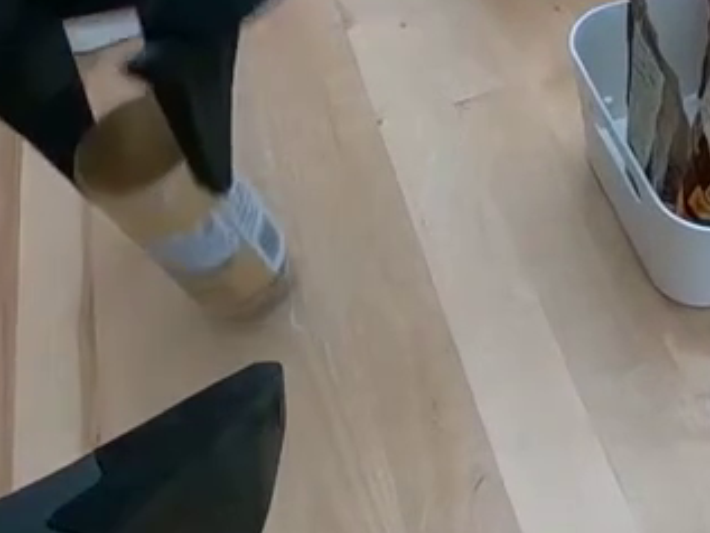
**Question:** distance from camera to the spot at x=491, y=256?
**Answer:** 14.8 in

**Question:** What's the distance to the spot at x=193, y=209 from the camera position?
**Answer:** 12.2 in

**Question:** What is the direct line distance between the spot at x=200, y=104 and the spot at x=164, y=36?
**Answer:** 1.3 in

**Question:** How far off is the spot at x=422, y=482 from whoever took this picture?
**Answer:** 12.8 in

**Question:** From where the camera is, is the spot at x=164, y=36 the more distant one compared to the spot at x=419, y=491? Reply YES or NO.
**Answer:** NO

